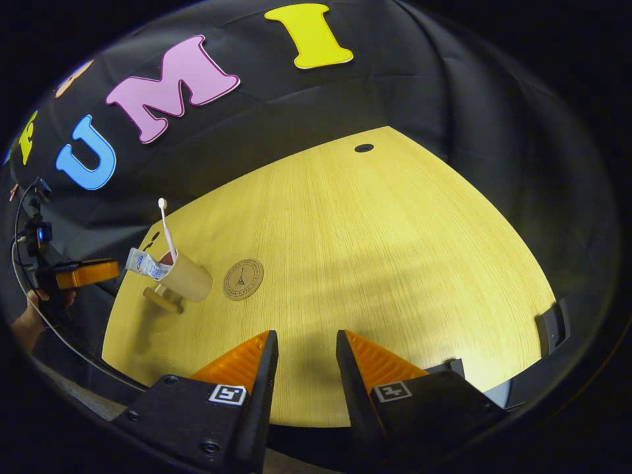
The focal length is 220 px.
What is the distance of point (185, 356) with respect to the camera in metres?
0.28

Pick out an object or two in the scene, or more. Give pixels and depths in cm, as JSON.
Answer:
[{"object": "cup", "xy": [187, 278], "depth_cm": 33.3}]

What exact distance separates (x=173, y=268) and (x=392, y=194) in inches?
16.63

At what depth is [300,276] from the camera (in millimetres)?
320

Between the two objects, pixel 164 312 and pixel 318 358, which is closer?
pixel 318 358

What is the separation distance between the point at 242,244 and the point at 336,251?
21.8cm

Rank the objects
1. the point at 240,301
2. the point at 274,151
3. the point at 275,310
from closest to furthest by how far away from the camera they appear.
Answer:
the point at 275,310, the point at 240,301, the point at 274,151

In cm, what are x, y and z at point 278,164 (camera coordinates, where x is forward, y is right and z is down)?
(65.2, -12.0, -27.3)

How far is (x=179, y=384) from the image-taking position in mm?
54

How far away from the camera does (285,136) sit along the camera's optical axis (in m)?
0.58

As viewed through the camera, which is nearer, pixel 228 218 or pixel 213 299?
pixel 213 299

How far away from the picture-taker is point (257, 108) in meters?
0.48

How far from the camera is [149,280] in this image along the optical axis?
0.51 metres

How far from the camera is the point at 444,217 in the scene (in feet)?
0.94

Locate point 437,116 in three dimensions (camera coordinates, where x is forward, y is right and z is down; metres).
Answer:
(0.456, 0.375, -0.409)

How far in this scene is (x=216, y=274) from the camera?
1.323 feet

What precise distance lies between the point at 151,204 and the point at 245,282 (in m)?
0.69

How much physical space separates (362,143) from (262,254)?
0.45 metres
